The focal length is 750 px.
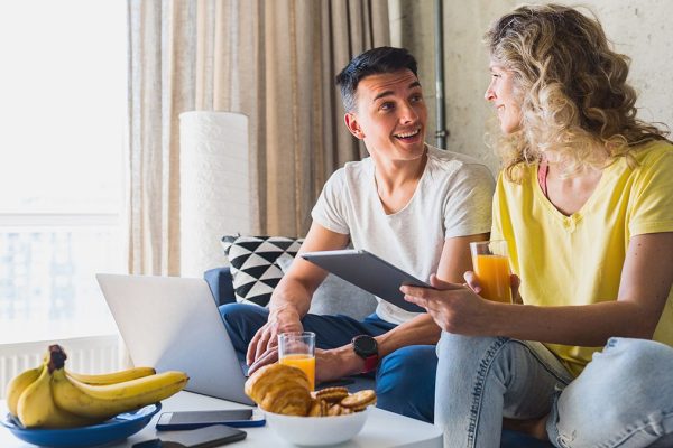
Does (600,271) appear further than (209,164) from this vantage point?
No

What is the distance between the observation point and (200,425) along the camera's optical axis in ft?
4.00

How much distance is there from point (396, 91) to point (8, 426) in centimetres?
147

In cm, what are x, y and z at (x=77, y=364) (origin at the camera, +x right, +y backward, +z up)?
(-103, -298, -56)

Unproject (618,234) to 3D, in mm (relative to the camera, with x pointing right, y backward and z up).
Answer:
(579, -1536, -22)

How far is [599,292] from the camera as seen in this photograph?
1.56 meters

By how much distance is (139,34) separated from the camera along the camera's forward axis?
304 cm

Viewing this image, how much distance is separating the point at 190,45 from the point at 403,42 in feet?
3.33

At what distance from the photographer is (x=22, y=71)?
3055mm

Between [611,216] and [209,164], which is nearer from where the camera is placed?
[611,216]

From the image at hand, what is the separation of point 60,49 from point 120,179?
1.97 feet

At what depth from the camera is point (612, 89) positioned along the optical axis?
1.64 metres

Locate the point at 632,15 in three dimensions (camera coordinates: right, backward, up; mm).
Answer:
(970, -2459, 687)

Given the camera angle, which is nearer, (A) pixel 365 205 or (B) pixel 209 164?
(A) pixel 365 205

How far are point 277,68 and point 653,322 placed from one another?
225 centimetres

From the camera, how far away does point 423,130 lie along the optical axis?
7.27 ft

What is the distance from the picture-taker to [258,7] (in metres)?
3.29

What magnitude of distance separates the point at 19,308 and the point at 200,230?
0.83 m

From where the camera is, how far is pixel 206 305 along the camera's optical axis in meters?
1.40

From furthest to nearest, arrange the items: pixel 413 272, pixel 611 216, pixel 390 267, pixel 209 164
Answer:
pixel 209 164 > pixel 413 272 > pixel 611 216 > pixel 390 267

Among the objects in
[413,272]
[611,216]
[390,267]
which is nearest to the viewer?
[390,267]

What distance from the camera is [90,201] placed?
3.18 meters

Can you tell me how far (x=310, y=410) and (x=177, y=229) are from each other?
6.85 ft
